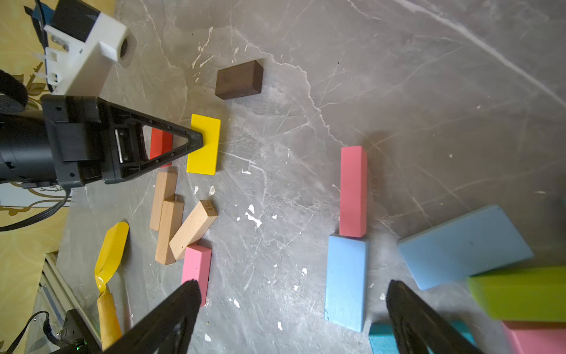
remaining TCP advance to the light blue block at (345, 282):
39 millimetres
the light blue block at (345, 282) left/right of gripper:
Right
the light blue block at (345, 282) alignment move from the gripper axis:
Right 42 millimetres; down 44 millimetres
